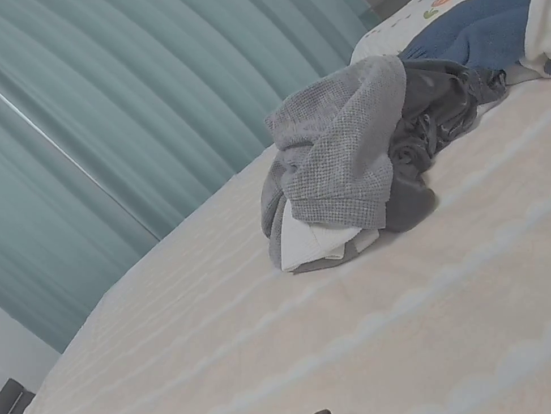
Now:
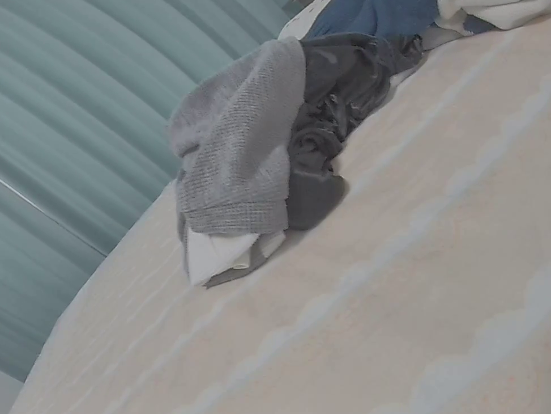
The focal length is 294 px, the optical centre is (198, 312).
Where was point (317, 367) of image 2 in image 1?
[415, 345]
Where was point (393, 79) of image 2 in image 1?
[479, 108]
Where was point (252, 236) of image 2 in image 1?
[355, 230]
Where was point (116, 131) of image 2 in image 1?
[185, 119]
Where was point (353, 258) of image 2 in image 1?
[445, 260]
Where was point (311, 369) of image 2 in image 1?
[409, 346]
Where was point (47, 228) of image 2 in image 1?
[104, 205]
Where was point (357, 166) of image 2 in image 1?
[445, 183]
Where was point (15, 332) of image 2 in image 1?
[58, 302]
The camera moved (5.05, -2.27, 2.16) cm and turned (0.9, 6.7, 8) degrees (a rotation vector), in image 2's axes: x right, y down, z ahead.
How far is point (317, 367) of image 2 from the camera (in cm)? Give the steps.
Same point in image 1: (415, 345)
Lens distortion: too large to triangulate
Depth by eye ~ 13.9 cm
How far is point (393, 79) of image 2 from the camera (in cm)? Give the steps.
Same point in image 1: (479, 108)
Lens distortion: too large to triangulate
Depth by eye ~ 21.1 cm
